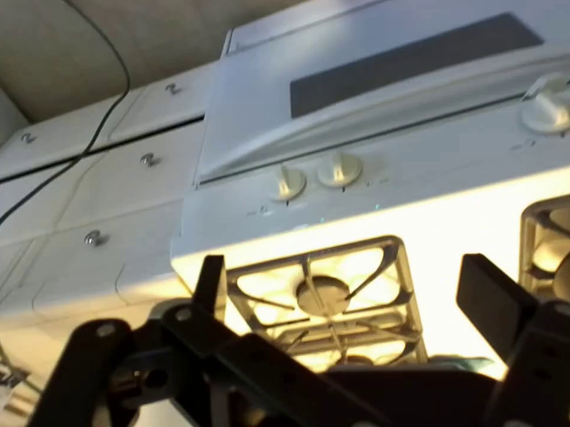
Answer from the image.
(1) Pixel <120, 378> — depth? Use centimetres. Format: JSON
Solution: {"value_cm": 9.6}
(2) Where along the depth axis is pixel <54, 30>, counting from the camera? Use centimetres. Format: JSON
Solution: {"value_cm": 140.8}
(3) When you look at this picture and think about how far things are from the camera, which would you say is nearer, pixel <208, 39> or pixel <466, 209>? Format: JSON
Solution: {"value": "pixel <466, 209>"}
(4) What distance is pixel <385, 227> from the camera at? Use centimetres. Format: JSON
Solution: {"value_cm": 57.0}
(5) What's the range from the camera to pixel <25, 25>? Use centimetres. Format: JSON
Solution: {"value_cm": 140.0}
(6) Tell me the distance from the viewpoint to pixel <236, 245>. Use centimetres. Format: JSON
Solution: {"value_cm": 60.7}
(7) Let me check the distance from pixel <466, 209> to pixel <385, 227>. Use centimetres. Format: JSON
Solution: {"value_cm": 9.9}
